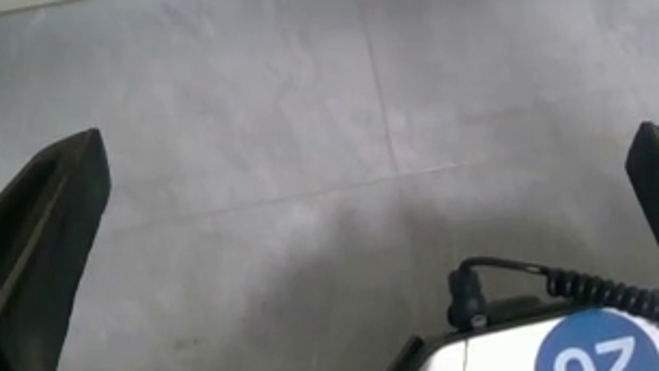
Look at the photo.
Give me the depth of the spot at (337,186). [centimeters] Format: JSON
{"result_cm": 77.0}

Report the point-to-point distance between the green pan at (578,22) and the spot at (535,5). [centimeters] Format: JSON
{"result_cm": null}

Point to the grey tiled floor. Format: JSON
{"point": [345, 24]}

